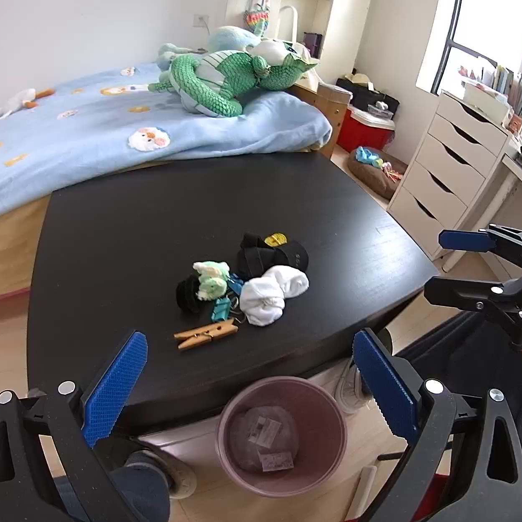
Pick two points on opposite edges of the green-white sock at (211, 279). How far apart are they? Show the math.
Actual size ≈ 4.0 cm
Opposite edges: (210, 261), (214, 299)
Size in the image = √((214 − 210)² + (299 − 261)²) = 38 px
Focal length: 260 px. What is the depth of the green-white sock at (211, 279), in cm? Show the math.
Distance = focal length × actual size / size in the image = 260 × 4.0 / 38 = 27.4 cm
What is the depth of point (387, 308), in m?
0.298
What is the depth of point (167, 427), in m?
0.457
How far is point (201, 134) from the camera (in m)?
0.448
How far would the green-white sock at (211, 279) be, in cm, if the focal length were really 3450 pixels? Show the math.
Distance = focal length × actual size / size in the image = 3450 × 4.0 / 38 = 363.2 cm
